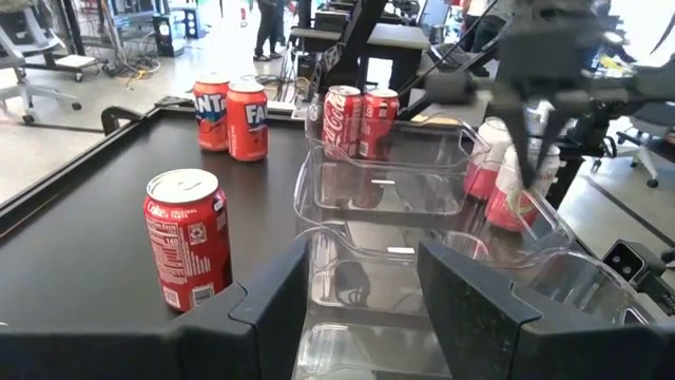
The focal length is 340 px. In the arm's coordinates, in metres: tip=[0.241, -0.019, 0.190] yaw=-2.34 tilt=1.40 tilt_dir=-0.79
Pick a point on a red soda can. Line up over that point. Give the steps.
Red soda can: pixel (187, 238)
Where the gripper would land: below the picture
Gap right in the picture: about -0.125 m
Gap up in the picture: about 0.134 m
Picture right, in the arm's axes = (cos(yaw), sin(yaw)) = (cos(-2.34), sin(-2.34)) = (-0.696, -0.718)
Picture up, in the arm's axes = (-sin(yaw), cos(yaw)) = (0.718, -0.696)
Move = gap right * picture right + gap up * picture up = -0.125 * (-0.696, -0.718) + 0.134 * (0.718, -0.696) = (0.183, -0.004) m
New position = tip + move = (0.241, -0.019) + (0.183, -0.004) = (0.424, -0.023) m
Distance to move = sqrt(0.183^2 + (-0.004)^2) = 0.183 m
Lined up to begin with (within 0.02 m)? 0.183 >= 0.02, so no
